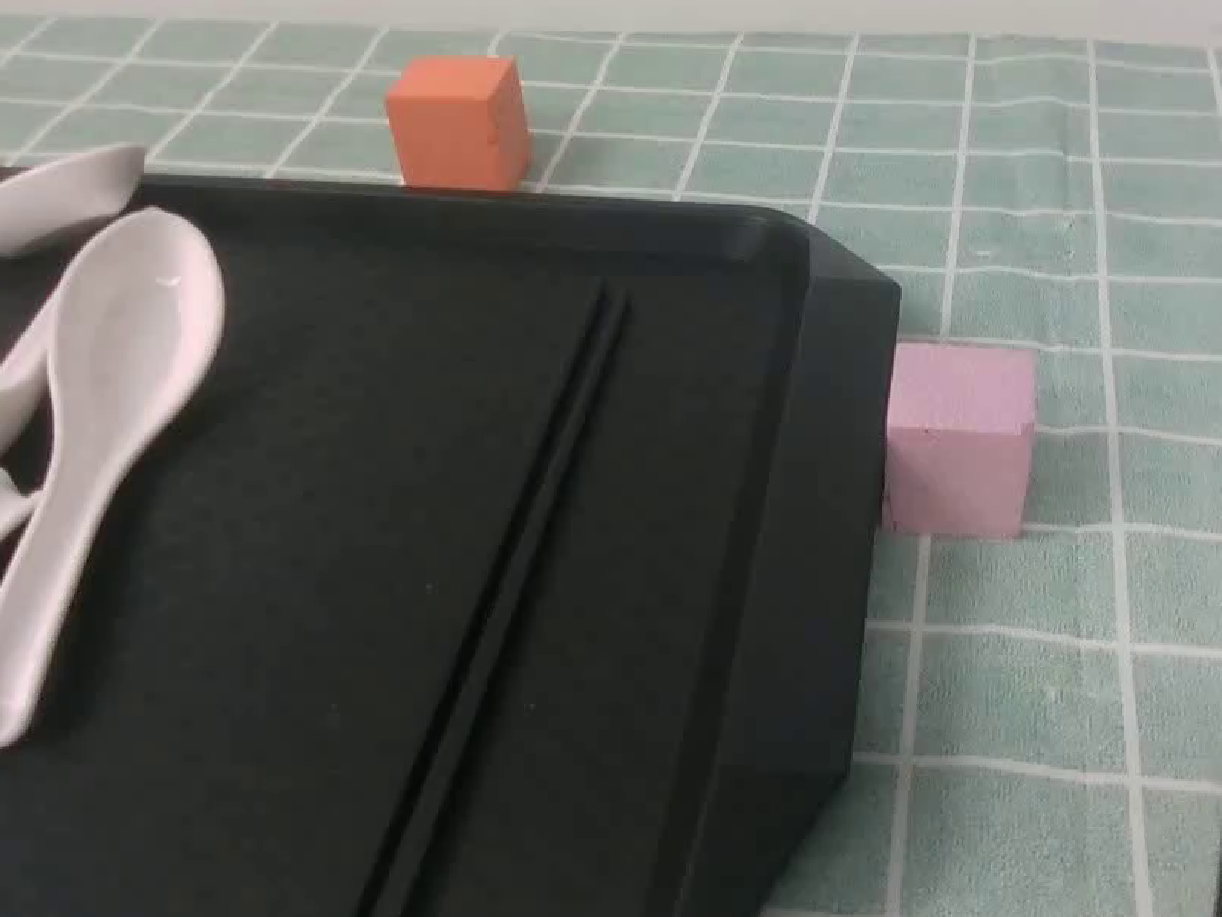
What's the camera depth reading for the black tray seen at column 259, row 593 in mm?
The camera is 319 millimeters from the black tray seen at column 259, row 593.
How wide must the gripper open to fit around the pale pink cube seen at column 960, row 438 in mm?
I'd put it at 33 millimeters.
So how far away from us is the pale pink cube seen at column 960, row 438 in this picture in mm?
It's about 312 millimeters away.
